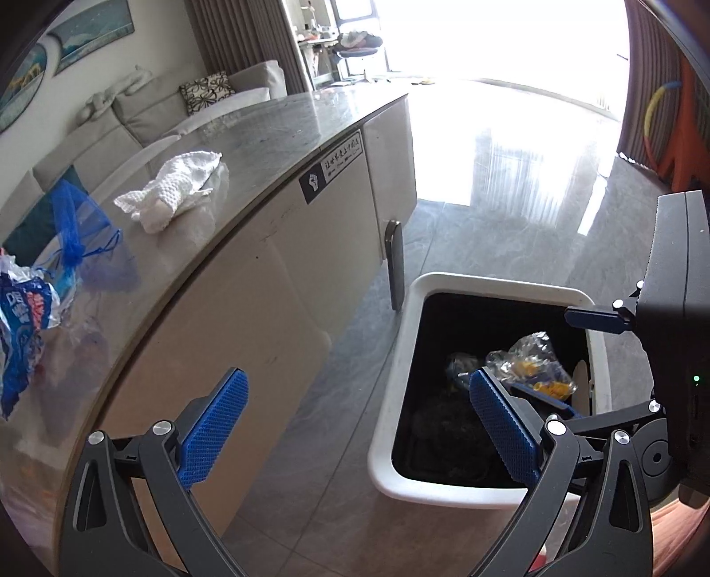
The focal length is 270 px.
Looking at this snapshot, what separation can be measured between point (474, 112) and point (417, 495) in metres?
2.076

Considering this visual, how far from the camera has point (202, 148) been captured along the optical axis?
35.1cm

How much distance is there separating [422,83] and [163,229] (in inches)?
123.97

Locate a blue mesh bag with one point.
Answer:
(73, 226)

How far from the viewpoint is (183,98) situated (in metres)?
1.290

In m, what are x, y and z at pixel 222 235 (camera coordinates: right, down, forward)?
(-0.086, -0.040, 0.158)

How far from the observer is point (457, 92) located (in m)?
1.887

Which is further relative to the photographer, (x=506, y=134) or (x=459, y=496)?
(x=506, y=134)

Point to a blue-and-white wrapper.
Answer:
[22,320]

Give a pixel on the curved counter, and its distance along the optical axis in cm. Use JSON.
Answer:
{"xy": [266, 147], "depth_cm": 24.7}

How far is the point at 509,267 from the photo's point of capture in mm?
594

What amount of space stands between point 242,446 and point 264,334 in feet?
0.402

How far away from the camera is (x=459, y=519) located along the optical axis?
30.5 centimetres

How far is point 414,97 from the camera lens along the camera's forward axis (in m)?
1.812

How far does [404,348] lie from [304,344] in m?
0.121

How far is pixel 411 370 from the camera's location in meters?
0.213

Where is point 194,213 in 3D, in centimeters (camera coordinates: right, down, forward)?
(-12.9, -6.7, 18.2)

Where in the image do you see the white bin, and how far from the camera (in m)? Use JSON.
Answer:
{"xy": [399, 399], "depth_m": 0.194}

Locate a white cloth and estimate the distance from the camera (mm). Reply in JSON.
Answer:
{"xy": [173, 189], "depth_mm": 161}

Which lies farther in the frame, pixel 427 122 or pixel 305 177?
pixel 427 122

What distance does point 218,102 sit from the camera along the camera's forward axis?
123.3 cm

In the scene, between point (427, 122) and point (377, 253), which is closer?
point (377, 253)

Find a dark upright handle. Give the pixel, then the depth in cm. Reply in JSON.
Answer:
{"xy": [394, 270], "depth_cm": 47.5}
